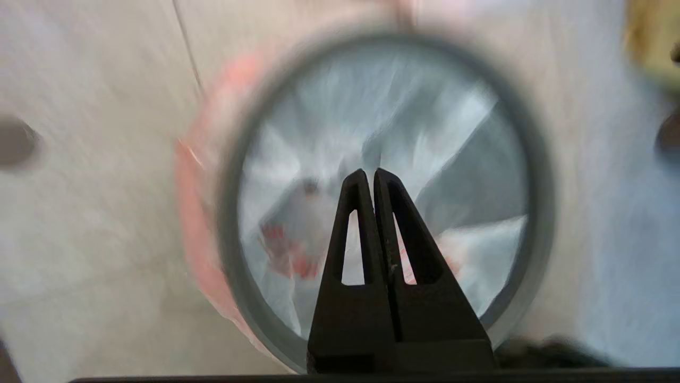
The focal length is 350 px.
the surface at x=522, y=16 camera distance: 58.1 centimetres
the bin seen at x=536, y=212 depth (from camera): 28.2 centimetres
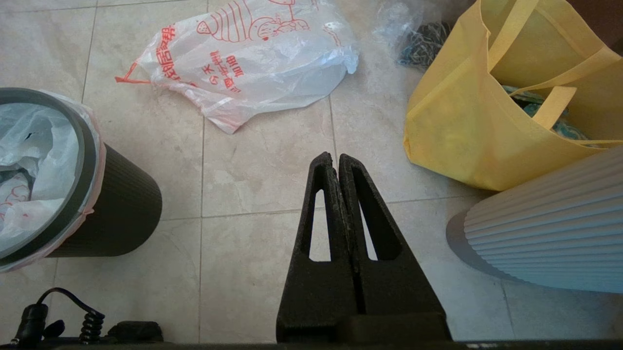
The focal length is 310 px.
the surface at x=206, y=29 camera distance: 71.7 centimetres
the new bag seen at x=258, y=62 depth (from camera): 68.1 centimetres
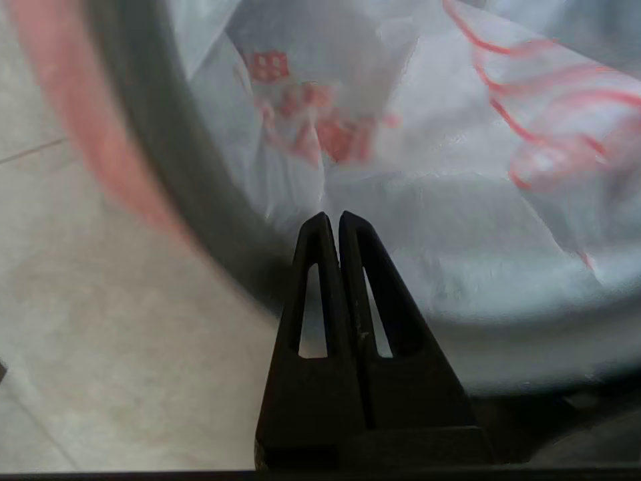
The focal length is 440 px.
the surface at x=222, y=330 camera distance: 46.1 centimetres
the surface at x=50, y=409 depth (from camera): 44.1 centimetres
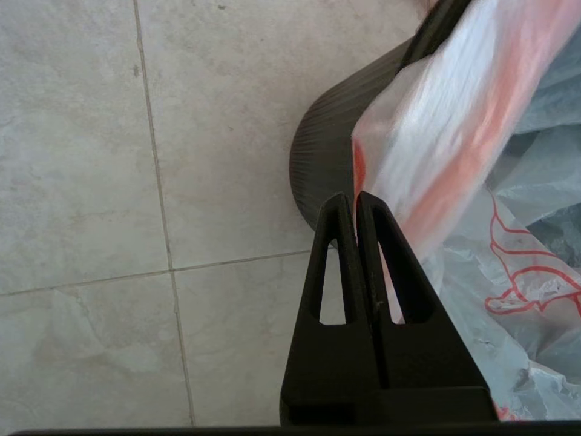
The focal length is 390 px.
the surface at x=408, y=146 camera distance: 12.3 centimetres
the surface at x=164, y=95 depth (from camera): 38.6 centimetres
